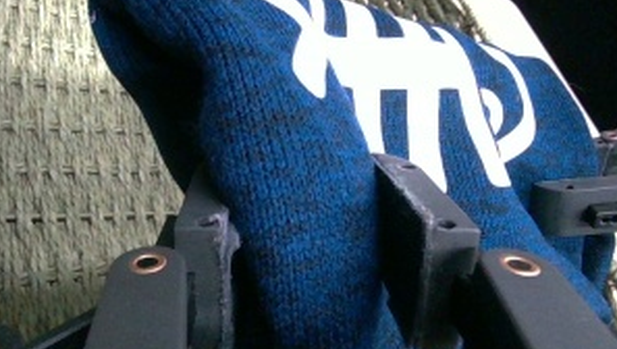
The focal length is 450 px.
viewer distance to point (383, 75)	5.9in
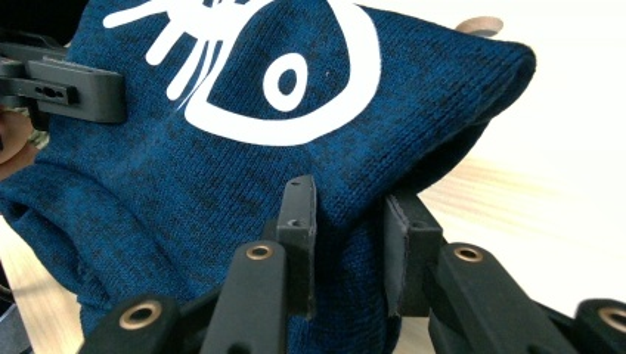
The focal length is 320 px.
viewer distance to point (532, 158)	9.4in
